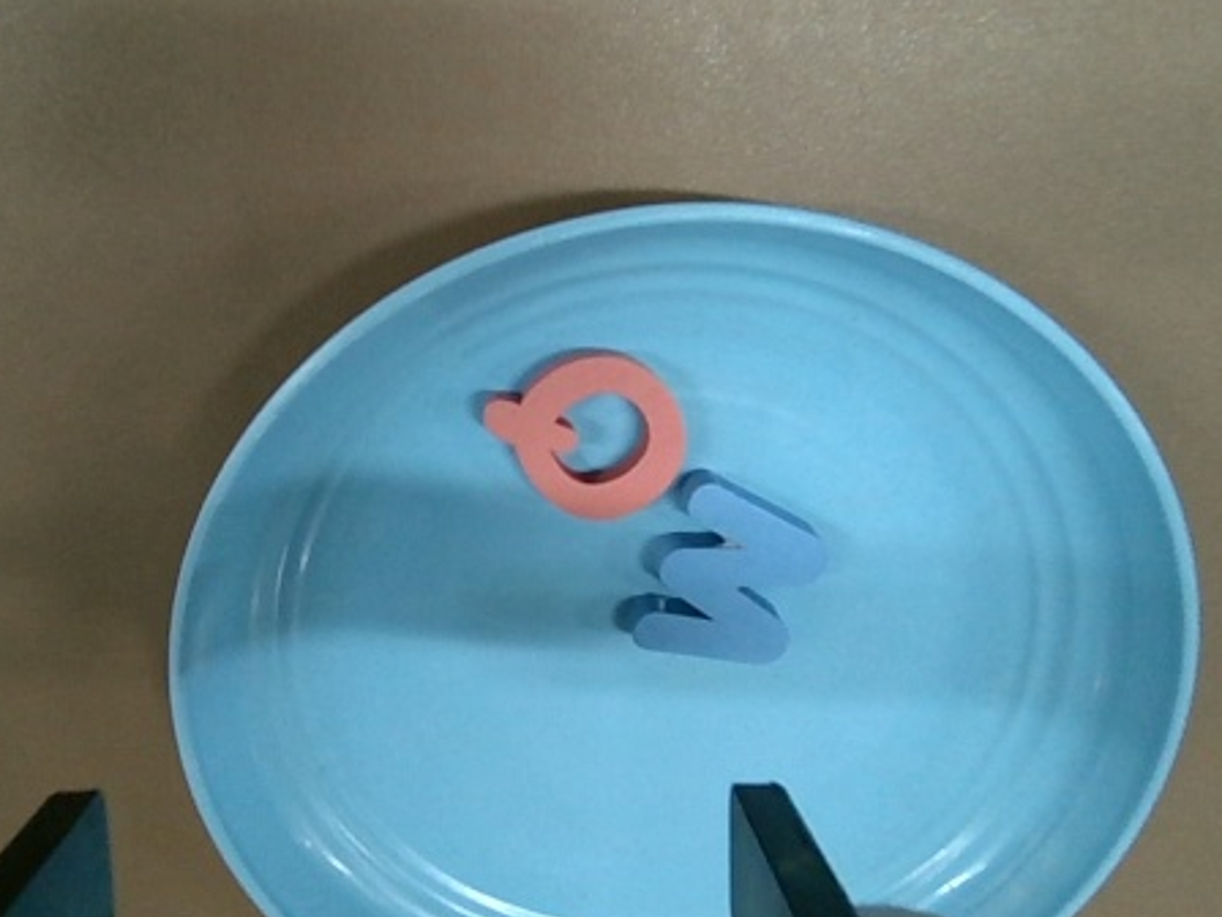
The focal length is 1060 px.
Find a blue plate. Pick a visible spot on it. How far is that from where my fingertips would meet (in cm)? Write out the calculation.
Where the fingertips would meet: at (422, 801), depth ≈ 16.4 cm
Blue plate: at (432, 850), depth ≈ 23.7 cm
Ahead = object depth - fingertip depth = 23.7 - 16.4 = 7.3 cm
Right of the fingertips ≈ -0.3 cm
Down from the fingertips ≈ 3.8 cm
Total distance = sqrt(ahead^2 + right^2 + down^2) = sqrt(7.3^2 + (-0.3)^2 + 3.8^2) = 8.2 cm
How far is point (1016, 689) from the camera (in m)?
0.218
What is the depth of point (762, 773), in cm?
23.2
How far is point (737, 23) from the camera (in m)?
0.185
